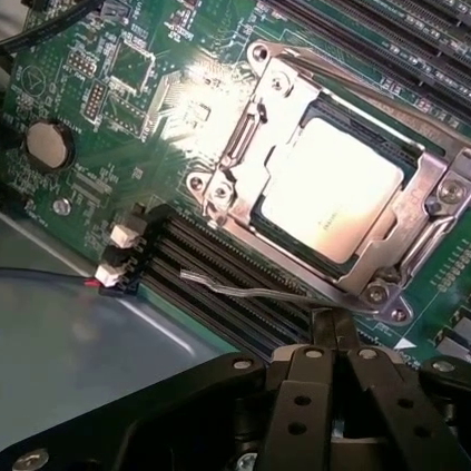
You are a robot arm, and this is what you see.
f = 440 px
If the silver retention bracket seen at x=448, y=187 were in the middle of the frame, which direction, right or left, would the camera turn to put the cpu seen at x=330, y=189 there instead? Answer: left
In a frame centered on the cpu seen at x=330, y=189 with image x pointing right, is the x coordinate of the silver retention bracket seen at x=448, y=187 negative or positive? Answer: positive
